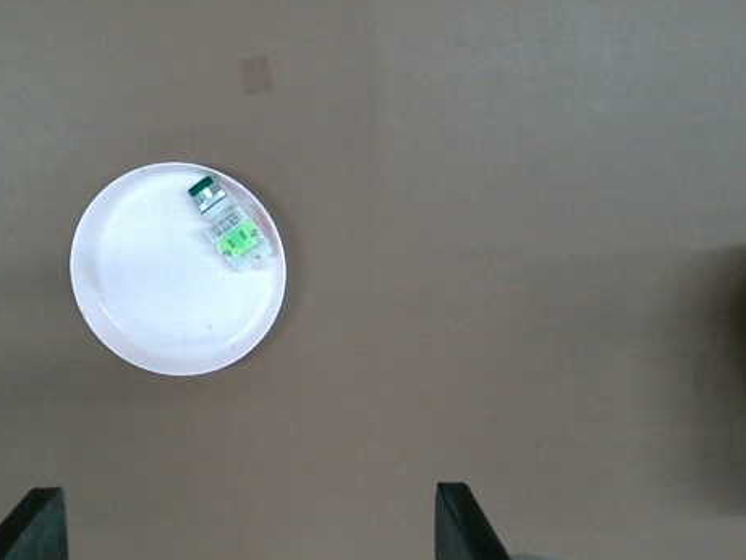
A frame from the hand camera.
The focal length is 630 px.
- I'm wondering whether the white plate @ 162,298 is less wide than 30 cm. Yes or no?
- Yes.
